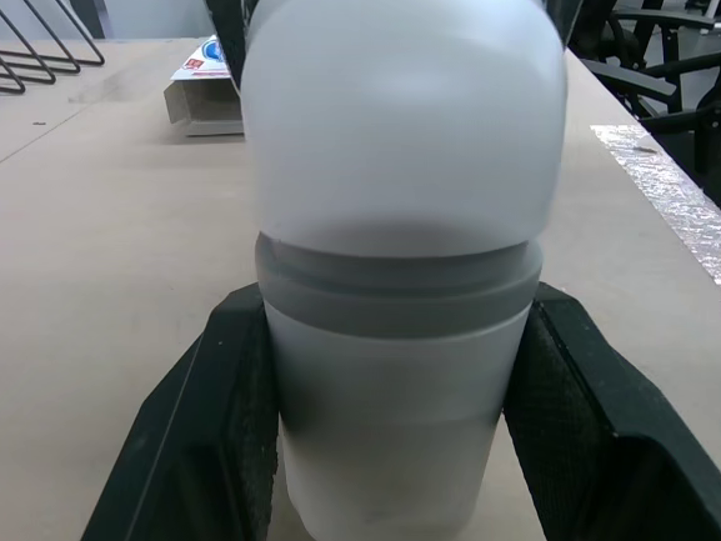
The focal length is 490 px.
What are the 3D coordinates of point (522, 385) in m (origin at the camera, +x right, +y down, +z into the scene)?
(0.026, 0.018, 0.078)

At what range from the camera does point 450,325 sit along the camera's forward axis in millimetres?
64

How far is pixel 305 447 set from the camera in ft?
0.27

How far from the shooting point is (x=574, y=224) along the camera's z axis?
0.750 ft

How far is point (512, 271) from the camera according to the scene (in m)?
0.07

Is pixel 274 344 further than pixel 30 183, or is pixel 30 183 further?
pixel 30 183

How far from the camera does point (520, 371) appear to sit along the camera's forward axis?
79 mm

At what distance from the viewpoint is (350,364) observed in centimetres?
6.8

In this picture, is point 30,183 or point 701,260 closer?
point 701,260

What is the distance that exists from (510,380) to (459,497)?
0.02 meters

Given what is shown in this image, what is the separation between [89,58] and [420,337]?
573mm

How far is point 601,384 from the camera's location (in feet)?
0.20

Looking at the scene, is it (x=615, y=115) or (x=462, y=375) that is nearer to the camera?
(x=462, y=375)

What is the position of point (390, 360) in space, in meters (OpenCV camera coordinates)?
(0.004, 0.012, 0.067)

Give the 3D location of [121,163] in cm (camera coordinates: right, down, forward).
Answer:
(-14.6, -6.6, 29.6)

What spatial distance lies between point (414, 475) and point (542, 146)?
0.179ft

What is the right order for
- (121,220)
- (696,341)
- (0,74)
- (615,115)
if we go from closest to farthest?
(696,341) < (121,220) < (615,115) < (0,74)

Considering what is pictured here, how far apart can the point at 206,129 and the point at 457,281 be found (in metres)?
0.30

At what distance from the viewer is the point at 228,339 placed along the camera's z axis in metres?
0.07

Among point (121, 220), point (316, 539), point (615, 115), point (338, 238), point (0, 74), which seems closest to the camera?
point (338, 238)

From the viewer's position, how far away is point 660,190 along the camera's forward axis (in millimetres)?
253

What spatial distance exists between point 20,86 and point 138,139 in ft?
0.58

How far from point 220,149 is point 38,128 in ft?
0.49
